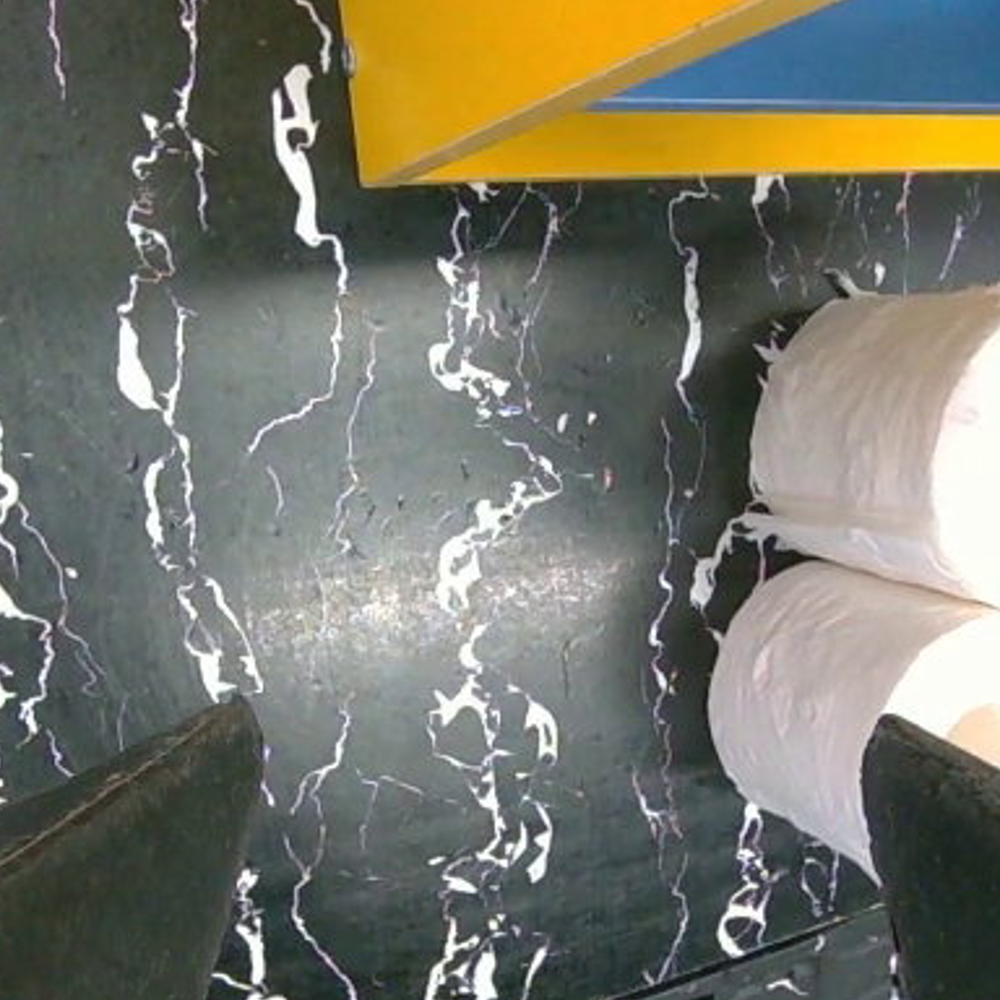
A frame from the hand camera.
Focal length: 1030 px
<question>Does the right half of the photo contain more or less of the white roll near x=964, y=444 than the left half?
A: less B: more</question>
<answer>B</answer>
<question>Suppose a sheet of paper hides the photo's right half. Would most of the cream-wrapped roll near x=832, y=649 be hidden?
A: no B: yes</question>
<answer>B</answer>
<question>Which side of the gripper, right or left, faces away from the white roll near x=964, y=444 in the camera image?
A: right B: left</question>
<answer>B</answer>
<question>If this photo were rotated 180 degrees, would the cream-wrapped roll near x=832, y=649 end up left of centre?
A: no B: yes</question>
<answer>B</answer>
